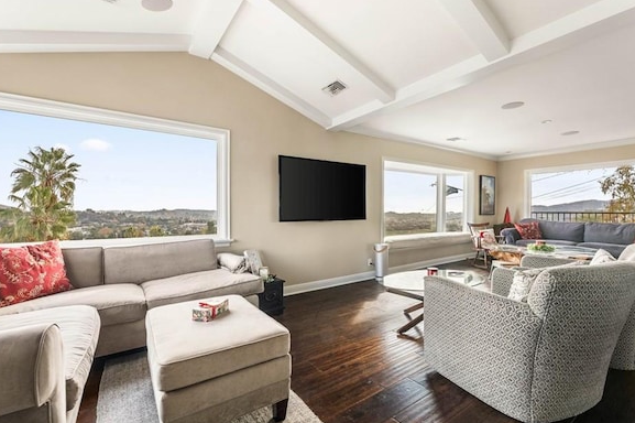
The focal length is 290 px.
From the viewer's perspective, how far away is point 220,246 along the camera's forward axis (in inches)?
135

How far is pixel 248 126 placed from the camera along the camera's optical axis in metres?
3.62

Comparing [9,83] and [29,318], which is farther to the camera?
[9,83]

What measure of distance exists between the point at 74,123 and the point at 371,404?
343 centimetres

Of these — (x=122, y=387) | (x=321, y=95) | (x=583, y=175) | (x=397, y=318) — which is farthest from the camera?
(x=583, y=175)

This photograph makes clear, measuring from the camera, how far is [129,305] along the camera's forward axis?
219 cm

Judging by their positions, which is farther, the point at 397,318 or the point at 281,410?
the point at 397,318

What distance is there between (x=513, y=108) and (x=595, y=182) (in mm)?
3636

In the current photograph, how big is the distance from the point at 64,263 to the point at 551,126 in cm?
634

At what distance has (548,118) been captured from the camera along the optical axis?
4.16 meters

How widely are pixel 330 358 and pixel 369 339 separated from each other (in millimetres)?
474

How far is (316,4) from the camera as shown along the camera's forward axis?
2.42m

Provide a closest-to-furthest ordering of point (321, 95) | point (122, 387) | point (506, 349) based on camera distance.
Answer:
point (506, 349) → point (122, 387) → point (321, 95)

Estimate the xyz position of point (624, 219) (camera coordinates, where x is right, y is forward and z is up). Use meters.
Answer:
(5.71, 5.42, -0.15)

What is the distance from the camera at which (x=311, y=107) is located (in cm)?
403

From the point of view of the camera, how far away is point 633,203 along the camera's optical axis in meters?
5.35

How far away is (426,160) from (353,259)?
8.32 feet

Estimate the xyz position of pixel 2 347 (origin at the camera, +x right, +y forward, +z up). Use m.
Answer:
(-1.04, 0.98, -0.45)

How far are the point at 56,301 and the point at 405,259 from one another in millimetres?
4751

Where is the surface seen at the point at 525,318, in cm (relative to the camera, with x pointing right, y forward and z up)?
(105, 148, -54)

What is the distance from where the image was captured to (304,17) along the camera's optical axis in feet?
8.41

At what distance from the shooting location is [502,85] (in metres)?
3.16

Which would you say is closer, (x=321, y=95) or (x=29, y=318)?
(x=29, y=318)
